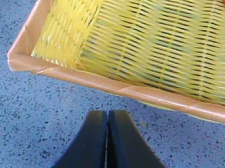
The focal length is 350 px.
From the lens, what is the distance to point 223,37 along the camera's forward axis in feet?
1.058

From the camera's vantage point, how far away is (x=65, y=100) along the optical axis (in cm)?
31.0

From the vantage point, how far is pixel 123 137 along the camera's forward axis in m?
0.095

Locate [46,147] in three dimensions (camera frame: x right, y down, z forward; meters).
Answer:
(-0.055, 0.053, 0.295)

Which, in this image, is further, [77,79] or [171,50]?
[171,50]

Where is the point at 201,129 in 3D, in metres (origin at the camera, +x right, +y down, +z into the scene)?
(0.074, 0.037, 0.296)

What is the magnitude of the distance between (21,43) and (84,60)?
75 millimetres

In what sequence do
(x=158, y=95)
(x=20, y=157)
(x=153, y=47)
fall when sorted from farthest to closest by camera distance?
(x=153, y=47) → (x=20, y=157) → (x=158, y=95)

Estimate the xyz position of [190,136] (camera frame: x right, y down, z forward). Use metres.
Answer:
(0.064, 0.043, 0.293)

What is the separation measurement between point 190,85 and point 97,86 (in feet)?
0.327

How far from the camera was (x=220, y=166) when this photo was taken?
28.3 centimetres

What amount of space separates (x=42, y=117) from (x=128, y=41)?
0.102 m

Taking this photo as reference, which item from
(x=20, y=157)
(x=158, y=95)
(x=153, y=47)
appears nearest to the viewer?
(x=158, y=95)

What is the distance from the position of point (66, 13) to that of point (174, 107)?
0.123m

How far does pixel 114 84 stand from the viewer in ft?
0.755

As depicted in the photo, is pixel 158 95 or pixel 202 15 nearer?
pixel 158 95

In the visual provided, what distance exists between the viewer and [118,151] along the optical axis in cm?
8.8

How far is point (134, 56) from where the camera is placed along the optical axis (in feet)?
1.018

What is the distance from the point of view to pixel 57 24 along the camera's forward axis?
0.278m

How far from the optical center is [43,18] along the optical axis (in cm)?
26.0

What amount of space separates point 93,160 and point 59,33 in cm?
21.1

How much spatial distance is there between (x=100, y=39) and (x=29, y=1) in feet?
0.328

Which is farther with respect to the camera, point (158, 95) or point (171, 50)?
point (171, 50)
